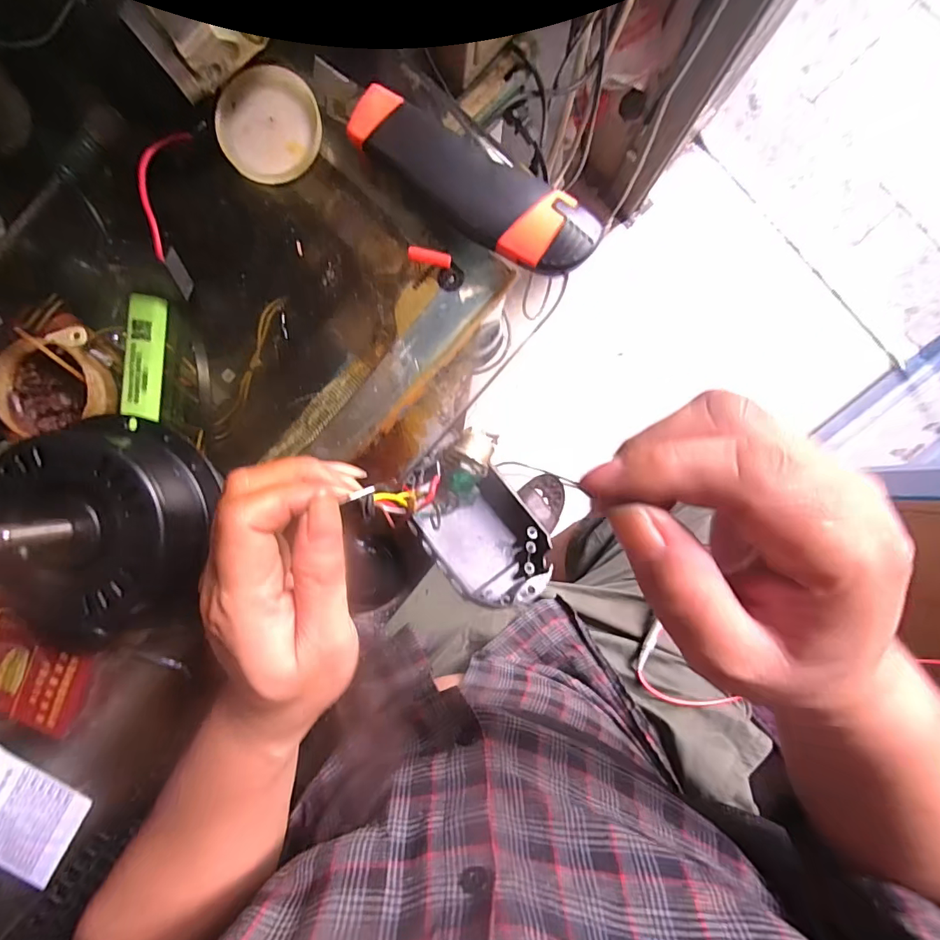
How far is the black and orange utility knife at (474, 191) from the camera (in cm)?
25.8
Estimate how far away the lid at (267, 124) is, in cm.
26.2
